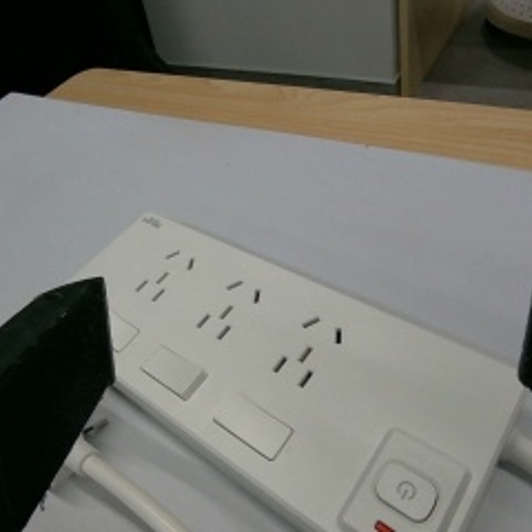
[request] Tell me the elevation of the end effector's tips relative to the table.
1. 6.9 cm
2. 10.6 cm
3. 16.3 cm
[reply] 2
